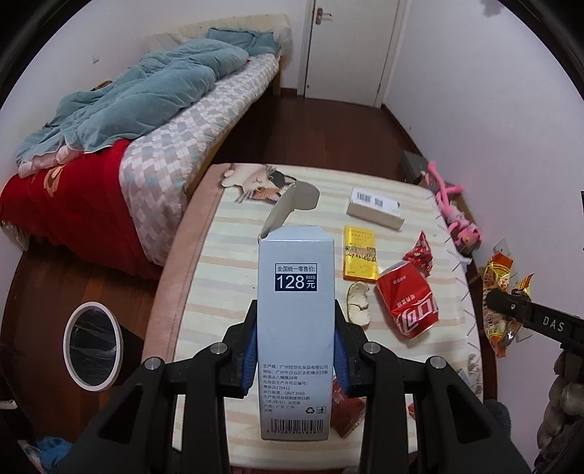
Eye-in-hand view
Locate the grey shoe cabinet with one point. grey shoe cabinet not visible
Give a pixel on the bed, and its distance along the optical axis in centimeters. (204, 120), 54.8 centimetres
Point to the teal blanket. (146, 84)
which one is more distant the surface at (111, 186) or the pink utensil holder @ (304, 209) not in view
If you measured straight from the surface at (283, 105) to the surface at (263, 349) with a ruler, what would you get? 211.5 centimetres
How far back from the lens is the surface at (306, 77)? 176.0 centimetres
